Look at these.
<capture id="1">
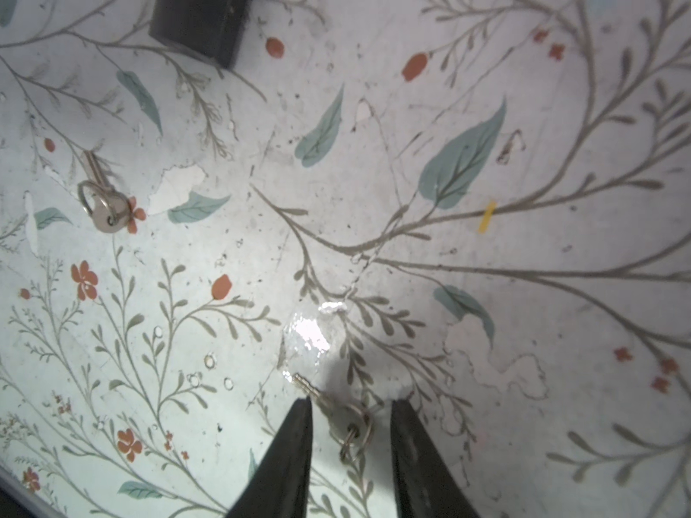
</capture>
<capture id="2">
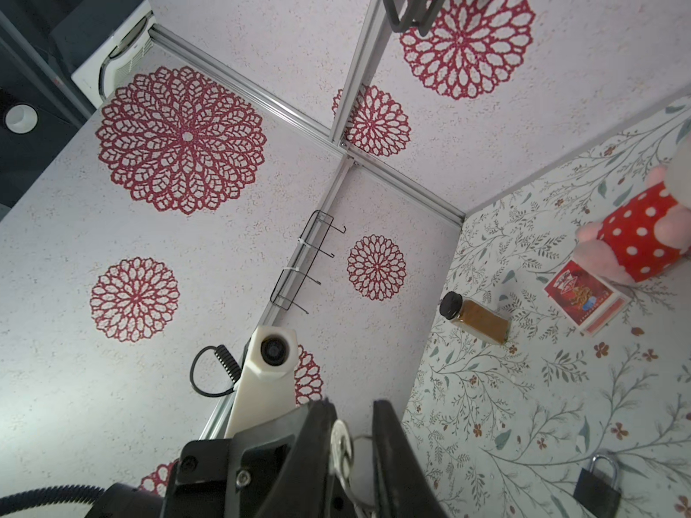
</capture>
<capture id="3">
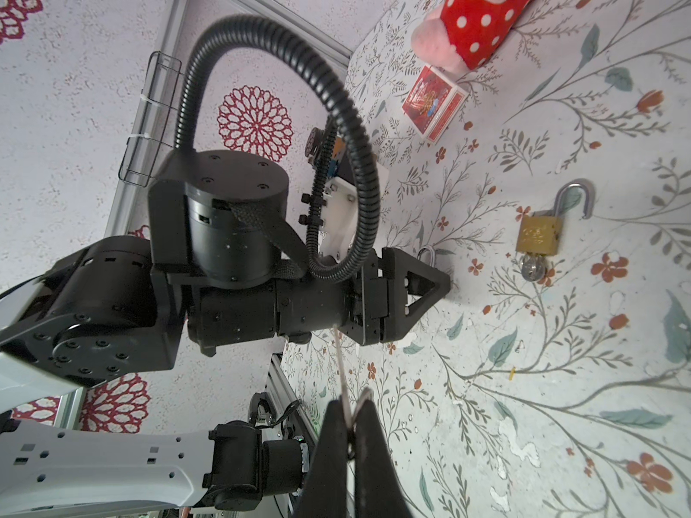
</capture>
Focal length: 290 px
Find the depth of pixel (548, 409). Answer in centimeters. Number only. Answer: 18.0
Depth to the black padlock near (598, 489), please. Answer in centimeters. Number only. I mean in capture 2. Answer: 26.8
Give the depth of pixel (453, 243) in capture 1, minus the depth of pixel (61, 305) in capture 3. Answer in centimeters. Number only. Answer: -6.8
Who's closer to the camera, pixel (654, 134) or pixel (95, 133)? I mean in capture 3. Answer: pixel (654, 134)
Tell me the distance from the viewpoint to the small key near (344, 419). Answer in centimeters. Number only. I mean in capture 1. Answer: 10.5
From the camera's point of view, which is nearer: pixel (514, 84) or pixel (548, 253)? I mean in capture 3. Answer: pixel (548, 253)
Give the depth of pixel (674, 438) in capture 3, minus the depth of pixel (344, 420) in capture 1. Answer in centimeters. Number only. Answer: 2.8
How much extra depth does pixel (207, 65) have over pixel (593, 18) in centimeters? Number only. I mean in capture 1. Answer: 3.9
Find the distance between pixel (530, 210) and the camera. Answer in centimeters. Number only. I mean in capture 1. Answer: 7.9
